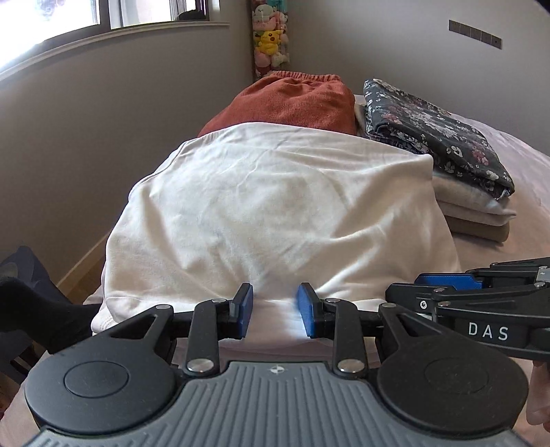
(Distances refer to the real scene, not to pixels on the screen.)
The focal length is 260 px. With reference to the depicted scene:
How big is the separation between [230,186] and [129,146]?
3.492ft

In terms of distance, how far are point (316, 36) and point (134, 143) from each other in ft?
4.75

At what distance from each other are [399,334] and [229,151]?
219 millimetres

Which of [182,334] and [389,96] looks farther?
[389,96]

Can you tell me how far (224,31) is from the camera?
1.25m

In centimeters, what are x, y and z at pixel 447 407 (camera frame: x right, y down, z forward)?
(3.8, 4.0, 3.7)

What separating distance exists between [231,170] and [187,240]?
7.8 centimetres

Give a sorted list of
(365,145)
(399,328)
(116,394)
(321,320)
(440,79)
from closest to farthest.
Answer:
(116,394), (399,328), (321,320), (365,145), (440,79)

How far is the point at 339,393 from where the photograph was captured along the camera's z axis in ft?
0.16

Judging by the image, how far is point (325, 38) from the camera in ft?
4.73

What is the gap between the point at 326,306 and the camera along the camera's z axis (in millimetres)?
106

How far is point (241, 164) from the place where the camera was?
222 millimetres

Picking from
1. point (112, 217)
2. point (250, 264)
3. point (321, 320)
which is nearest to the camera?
point (321, 320)

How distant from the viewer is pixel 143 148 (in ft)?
3.50

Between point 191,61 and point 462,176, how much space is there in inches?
55.64

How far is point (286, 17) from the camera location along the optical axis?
134.8cm

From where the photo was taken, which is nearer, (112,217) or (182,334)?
(182,334)

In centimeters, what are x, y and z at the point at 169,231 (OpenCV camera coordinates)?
(-8.0, 0.1, 18.1)

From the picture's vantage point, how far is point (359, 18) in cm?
124.4

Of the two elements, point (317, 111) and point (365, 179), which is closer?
point (365, 179)

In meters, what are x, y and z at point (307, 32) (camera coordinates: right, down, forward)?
(0.229, -1.441, 1.453)

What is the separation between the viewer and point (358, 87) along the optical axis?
159.7 centimetres

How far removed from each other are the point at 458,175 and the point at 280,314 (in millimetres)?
282
